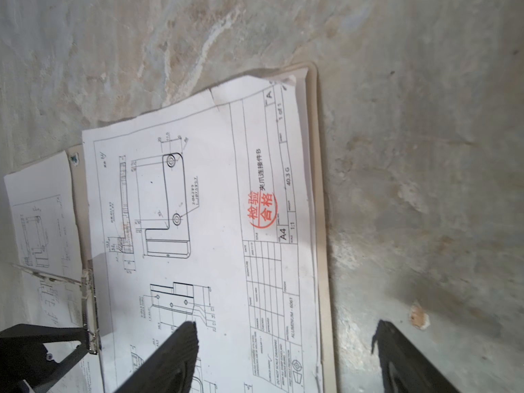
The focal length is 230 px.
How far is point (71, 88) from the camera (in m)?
0.232
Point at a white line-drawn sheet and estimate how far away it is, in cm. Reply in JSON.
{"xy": [39, 187], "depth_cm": 29.2}
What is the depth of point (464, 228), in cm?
9.6
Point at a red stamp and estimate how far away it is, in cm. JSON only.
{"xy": [261, 211], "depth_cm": 14.0}
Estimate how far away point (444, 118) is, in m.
0.096
